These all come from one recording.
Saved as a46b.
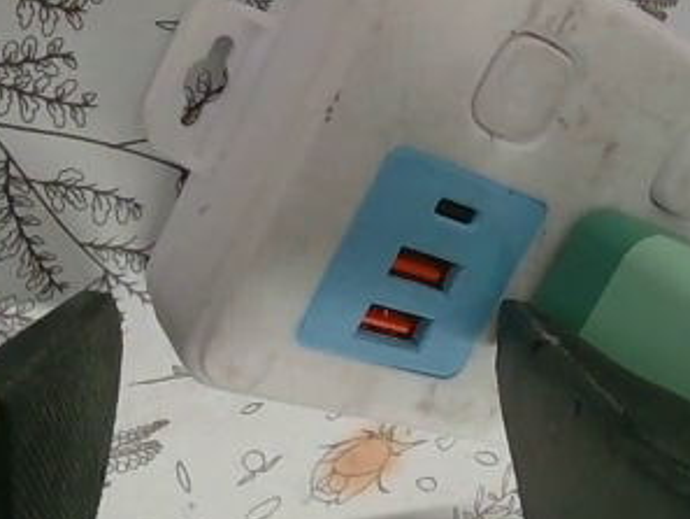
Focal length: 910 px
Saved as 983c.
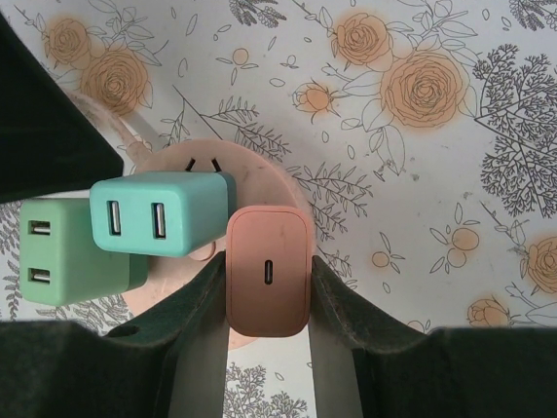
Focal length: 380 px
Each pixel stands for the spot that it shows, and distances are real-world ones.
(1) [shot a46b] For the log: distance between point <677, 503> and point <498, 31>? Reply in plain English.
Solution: The estimated distance from point <498, 31> to point <677, 503> is 71 millimeters.
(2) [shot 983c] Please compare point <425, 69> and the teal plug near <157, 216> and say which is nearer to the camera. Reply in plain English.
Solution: Between point <425, 69> and the teal plug near <157, 216>, the one more in the foreground is the teal plug near <157, 216>.
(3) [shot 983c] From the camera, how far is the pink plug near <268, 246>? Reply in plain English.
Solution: The photo places the pink plug near <268, 246> at a depth of 121 millimeters.
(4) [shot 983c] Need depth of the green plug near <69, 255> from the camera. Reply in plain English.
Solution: Along the camera's viewing axis, the green plug near <69, 255> is 135 millimeters out.
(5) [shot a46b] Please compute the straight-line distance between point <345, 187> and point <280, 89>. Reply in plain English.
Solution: A string stretched from point <345, 187> to point <280, 89> would measure 16 millimeters.
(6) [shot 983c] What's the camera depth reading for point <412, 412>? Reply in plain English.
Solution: The distance between the lens and point <412, 412> is 48 millimeters.
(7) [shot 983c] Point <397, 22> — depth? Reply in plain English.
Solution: Point <397, 22> appears at a camera distance of 198 millimeters.
